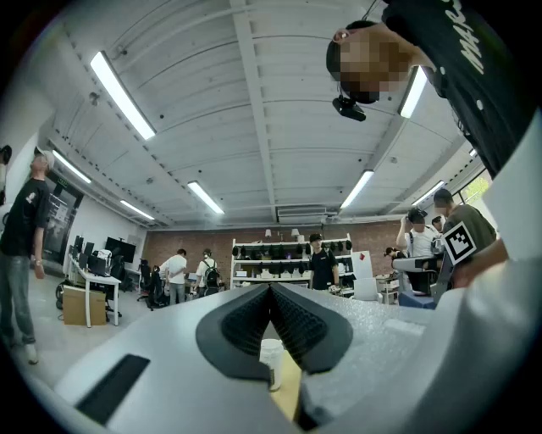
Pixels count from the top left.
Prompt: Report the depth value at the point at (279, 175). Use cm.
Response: Roughly 248.0 centimetres.

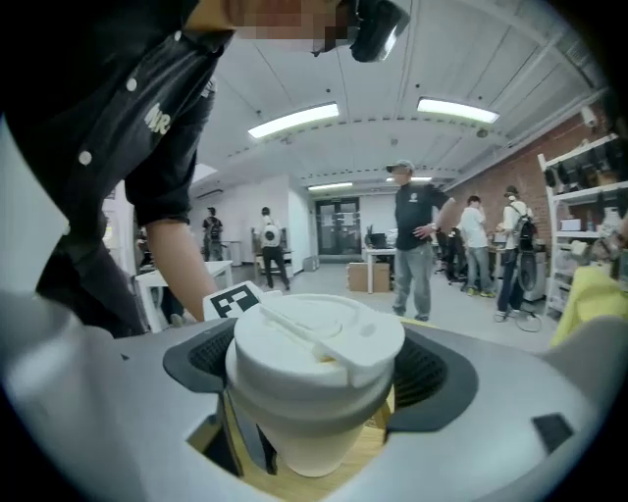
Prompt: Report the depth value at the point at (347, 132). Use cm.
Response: Roughly 227.7 centimetres.

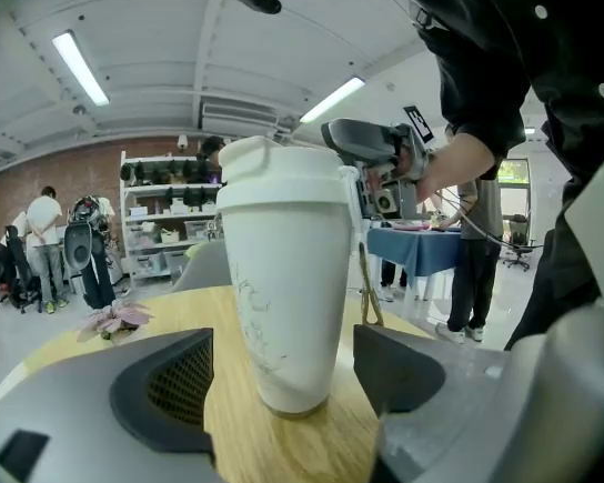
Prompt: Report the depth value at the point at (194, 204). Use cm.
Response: Roughly 224.2 centimetres.

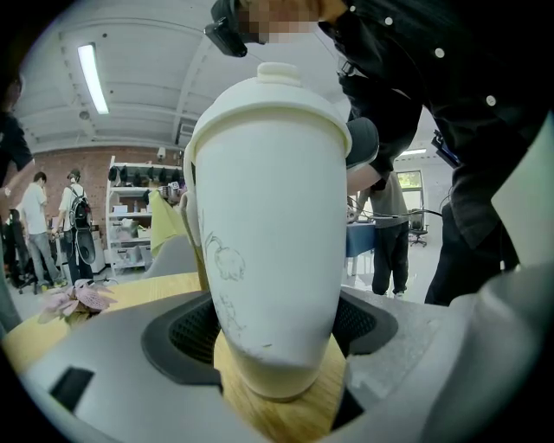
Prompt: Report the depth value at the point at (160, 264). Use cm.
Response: Roughly 44.8 centimetres.

